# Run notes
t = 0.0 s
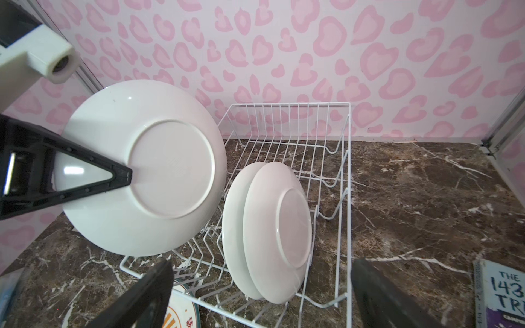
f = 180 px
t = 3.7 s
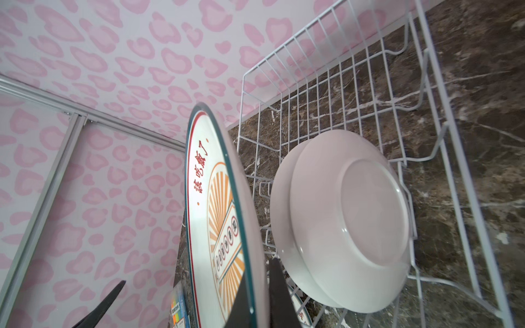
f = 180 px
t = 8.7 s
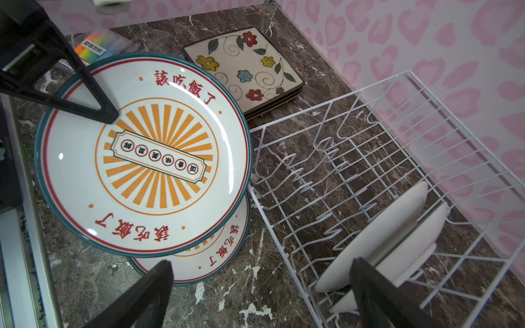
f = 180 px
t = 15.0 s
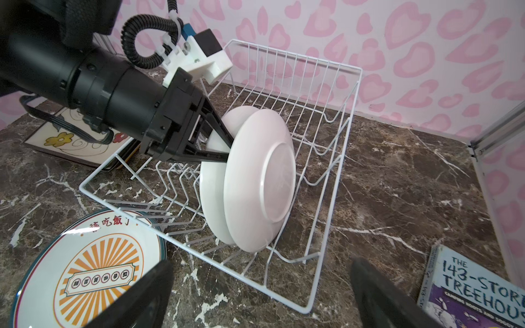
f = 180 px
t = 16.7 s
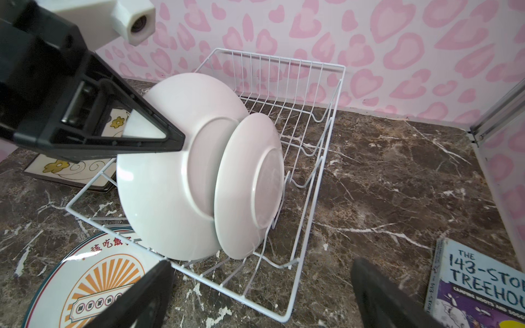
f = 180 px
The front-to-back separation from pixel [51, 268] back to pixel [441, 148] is 8.9cm.
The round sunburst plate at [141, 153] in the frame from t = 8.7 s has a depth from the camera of 20.4cm.
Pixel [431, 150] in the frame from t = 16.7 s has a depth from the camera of 41.4cm.
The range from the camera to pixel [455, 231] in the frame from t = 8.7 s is 40.2cm.
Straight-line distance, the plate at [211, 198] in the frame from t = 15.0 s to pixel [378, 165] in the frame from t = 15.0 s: 38.1cm.
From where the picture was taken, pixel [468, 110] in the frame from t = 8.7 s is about 37.8cm away.
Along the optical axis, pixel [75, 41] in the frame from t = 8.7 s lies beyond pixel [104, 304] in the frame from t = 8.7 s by 14.9cm.
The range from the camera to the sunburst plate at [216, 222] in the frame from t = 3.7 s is 17.2cm.
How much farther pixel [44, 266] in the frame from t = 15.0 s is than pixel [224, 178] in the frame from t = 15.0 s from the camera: 7.0cm.
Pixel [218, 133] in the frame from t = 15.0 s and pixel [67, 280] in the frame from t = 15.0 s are 32.7cm apart.
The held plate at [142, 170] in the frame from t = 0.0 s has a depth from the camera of 18.7cm.
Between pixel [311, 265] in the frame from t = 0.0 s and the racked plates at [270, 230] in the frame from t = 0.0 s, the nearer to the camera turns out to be the racked plates at [270, 230] in the frame from t = 0.0 s.
